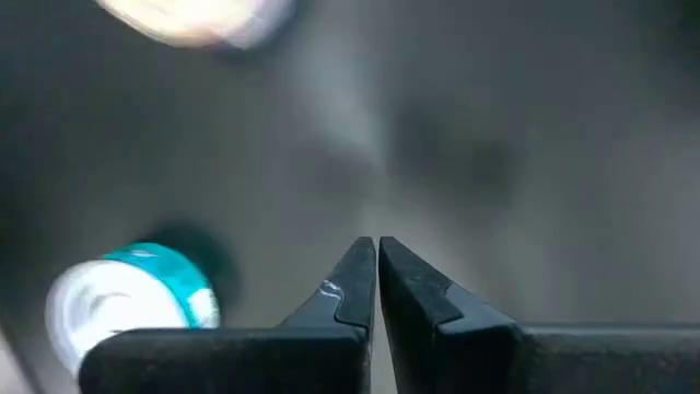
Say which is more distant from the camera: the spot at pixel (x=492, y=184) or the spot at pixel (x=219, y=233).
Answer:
the spot at pixel (x=219, y=233)
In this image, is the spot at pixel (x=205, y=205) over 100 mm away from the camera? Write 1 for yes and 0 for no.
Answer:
1
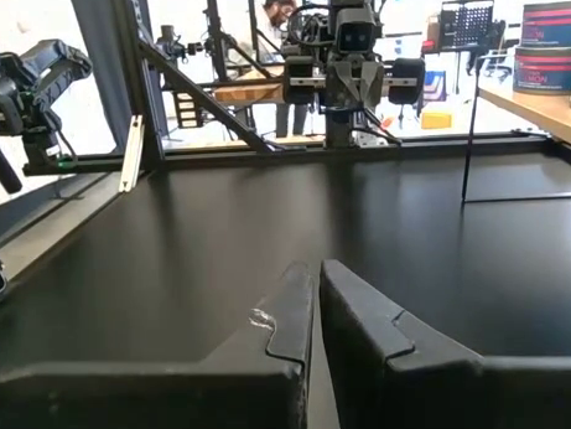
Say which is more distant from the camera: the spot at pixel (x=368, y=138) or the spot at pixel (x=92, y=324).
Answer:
the spot at pixel (x=368, y=138)
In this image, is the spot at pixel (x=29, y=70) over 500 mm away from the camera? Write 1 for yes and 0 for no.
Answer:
1
